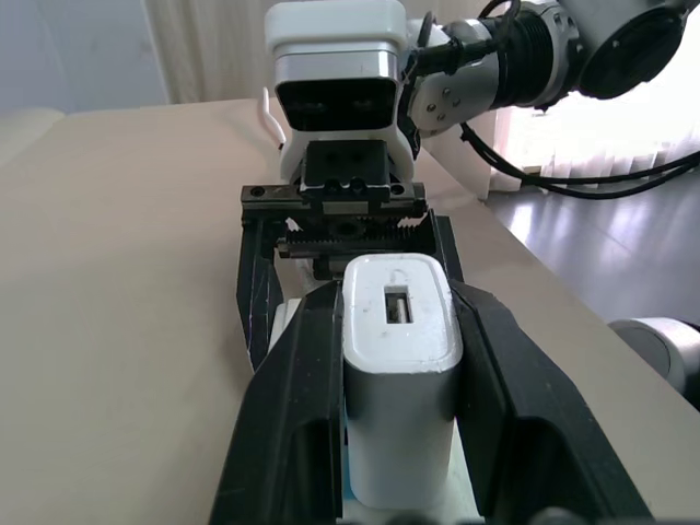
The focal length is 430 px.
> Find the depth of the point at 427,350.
0.076 m
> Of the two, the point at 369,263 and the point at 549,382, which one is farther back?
The point at 369,263
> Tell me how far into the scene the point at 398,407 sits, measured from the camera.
0.078 m
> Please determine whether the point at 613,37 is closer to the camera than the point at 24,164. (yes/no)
Yes
